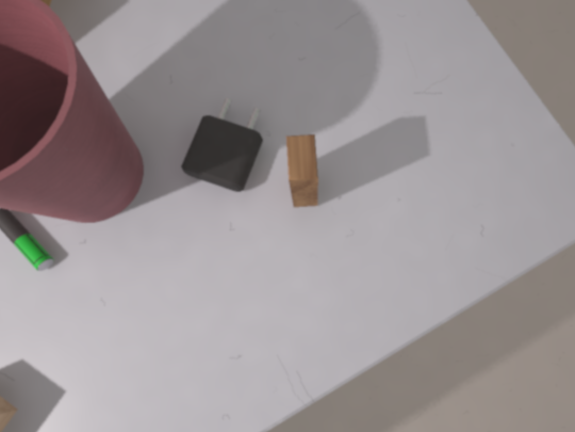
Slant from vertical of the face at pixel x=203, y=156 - 90 deg
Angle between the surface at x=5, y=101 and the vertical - 7 deg
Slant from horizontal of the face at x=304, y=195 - 90 deg
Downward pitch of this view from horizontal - 76 deg
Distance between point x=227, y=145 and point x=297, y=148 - 0.060 metres
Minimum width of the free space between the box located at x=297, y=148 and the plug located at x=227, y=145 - 0.022 metres
